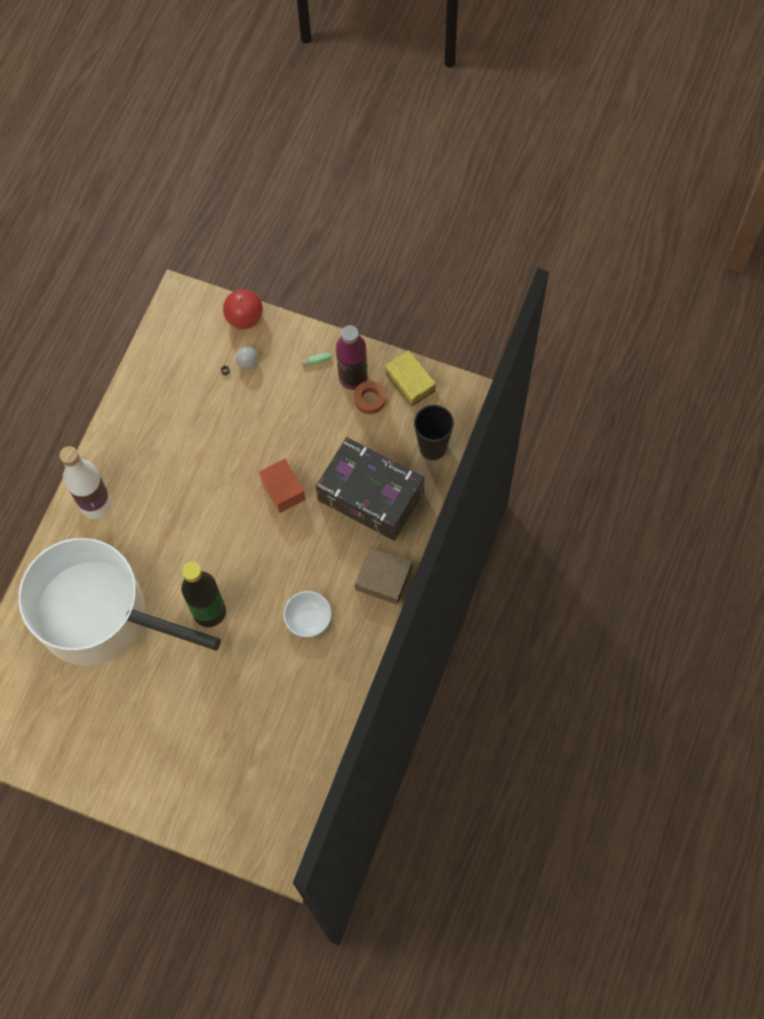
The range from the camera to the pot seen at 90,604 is 9 ft.
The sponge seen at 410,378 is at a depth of 9 ft.
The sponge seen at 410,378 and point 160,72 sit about 5 ft from each other.
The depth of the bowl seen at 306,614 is 9 ft.
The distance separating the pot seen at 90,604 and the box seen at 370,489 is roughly 2 ft.
